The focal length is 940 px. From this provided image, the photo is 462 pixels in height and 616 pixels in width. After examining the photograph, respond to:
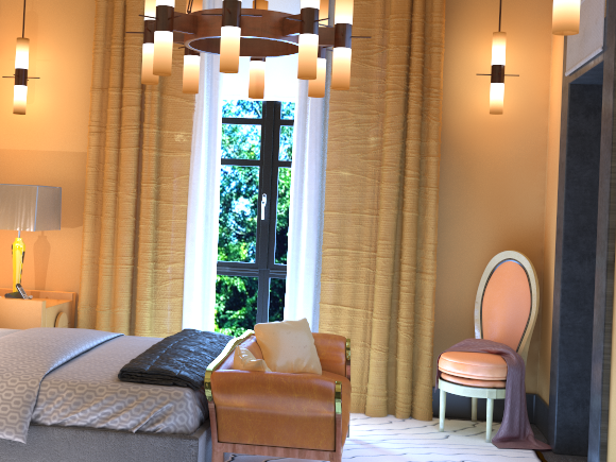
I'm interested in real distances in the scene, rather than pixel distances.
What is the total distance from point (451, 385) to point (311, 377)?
1.87 m

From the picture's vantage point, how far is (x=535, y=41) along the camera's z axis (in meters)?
6.40

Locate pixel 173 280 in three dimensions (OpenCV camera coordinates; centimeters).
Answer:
(-93, 34, 646)

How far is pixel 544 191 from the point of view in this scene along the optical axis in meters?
6.41

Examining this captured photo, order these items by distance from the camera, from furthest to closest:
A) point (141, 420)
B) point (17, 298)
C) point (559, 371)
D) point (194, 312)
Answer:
point (194, 312) > point (17, 298) > point (559, 371) > point (141, 420)

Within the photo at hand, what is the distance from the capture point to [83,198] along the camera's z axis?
6.64m

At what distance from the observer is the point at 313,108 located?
6352 millimetres

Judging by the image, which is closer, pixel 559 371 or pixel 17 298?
pixel 559 371

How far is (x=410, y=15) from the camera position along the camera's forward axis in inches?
246

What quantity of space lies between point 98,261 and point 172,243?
1.79 feet

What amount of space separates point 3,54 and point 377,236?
2.99 metres

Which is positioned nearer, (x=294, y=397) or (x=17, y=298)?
(x=294, y=397)

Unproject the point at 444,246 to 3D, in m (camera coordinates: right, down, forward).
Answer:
(0.92, 0.11, 6.47)

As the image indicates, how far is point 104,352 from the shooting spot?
4.90m

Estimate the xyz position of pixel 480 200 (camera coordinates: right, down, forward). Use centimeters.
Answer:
(116, -21, 644)

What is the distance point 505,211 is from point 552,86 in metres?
0.89

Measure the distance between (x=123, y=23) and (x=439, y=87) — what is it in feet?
7.22

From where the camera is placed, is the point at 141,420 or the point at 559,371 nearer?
the point at 141,420

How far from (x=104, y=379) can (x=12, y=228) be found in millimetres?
2078

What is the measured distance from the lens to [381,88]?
20.8 feet

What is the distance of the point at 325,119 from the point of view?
6450mm

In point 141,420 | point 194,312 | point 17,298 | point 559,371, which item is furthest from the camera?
point 194,312

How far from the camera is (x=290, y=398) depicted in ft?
13.7
